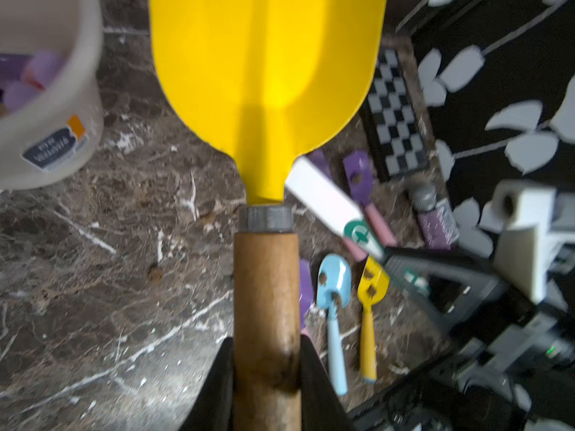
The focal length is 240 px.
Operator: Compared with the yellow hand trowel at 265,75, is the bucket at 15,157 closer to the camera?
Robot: no
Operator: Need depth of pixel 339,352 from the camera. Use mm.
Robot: Roughly 410mm.
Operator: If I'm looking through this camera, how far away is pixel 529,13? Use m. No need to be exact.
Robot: 0.55m, roughly.
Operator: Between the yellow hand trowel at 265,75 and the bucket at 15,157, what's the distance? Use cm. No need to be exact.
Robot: Somewhere around 22cm.
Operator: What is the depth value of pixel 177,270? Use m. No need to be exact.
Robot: Approximately 0.32m.
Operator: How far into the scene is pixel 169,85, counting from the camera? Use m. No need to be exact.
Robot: Around 0.07m.
